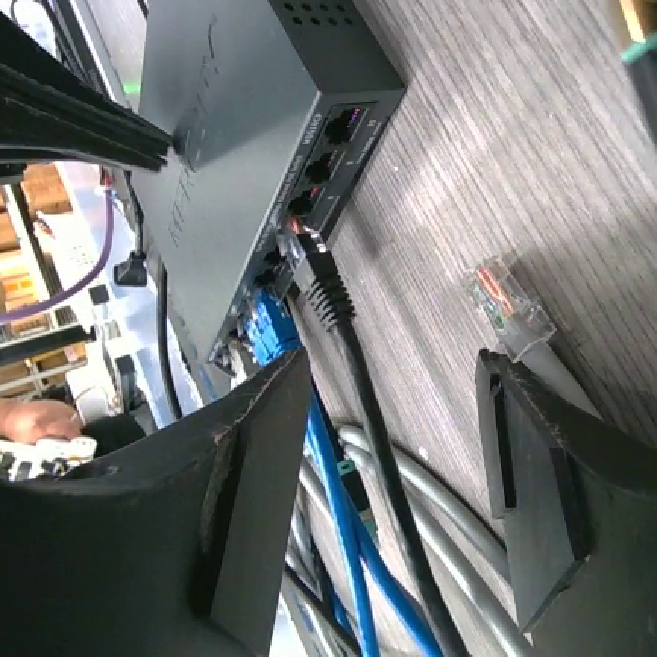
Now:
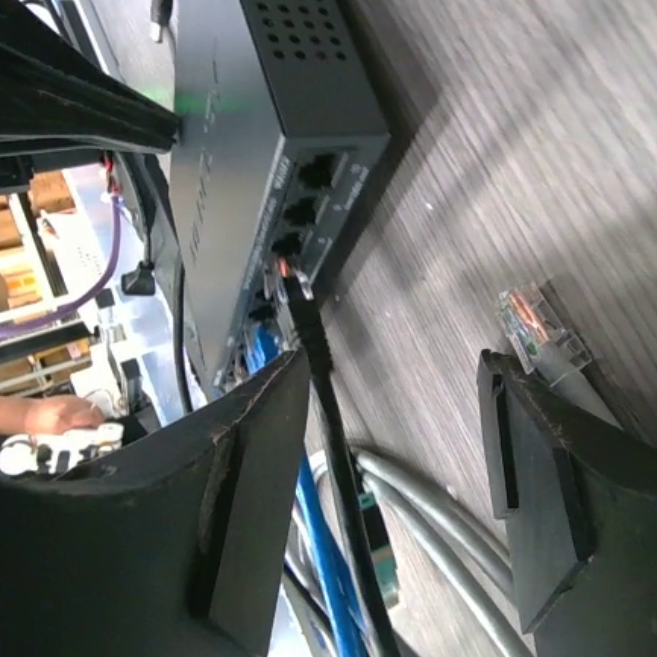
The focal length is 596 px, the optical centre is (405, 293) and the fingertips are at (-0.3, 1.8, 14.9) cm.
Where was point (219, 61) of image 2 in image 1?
[215, 35]
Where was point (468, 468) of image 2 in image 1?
[437, 427]
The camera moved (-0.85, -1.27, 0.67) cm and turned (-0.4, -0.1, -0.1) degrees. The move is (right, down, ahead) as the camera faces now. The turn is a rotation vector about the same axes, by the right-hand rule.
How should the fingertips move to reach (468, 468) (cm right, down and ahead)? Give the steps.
Match in image 1: (437, 427)
Lens distortion: small
Corrected for the turn = (437, 427) rotated by (0.4, 0.1, 0.1) degrees = (438, 423)
Disparity in y = 423 - 468 = -45 px
Pixels from centre = 423 - 293 = 130 px
Depth = (focal length * move down - pixels from centre * move ahead) / disparity = (596 * (-1.27) - 130 * 0.67) / (-45) = (-756.92 - 87.1) / (-45) = -844.02 / (-45) = 18.8 cm
Right of the camera = (x - centre x) * depth / focal length = (468 - 405) * 18.8 / 596 = 2.0 cm
Down from the camera = (y - centre y) * depth / focal length = (468 - 293) * 18.8 / 596 = 5.5 cm
From the fingertips = (right, down, depth) - fingertips = (2.0, 5.5, 18.8) - (-0.3, 1.8, 14.9) = (2.3, 3.7, 3.9) cm
Between the fingers? no
